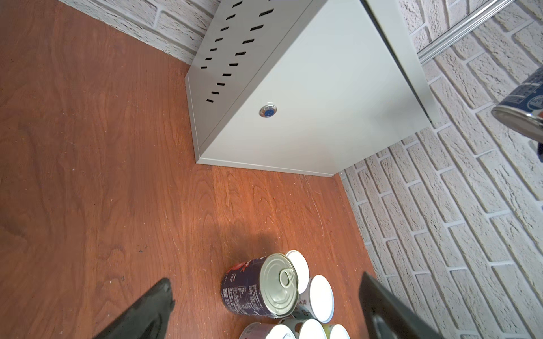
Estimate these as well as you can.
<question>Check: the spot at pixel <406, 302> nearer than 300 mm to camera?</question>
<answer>No.</answer>
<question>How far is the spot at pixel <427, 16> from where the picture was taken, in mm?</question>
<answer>That's 549 mm.</answer>
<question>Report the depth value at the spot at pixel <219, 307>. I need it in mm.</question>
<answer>304 mm.</answer>
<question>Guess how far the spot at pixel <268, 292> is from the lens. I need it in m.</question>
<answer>Its depth is about 0.251 m.</answer>
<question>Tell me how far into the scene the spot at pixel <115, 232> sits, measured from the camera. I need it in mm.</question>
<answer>About 257 mm from the camera.</answer>
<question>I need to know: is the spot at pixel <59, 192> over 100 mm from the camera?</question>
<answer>Yes.</answer>
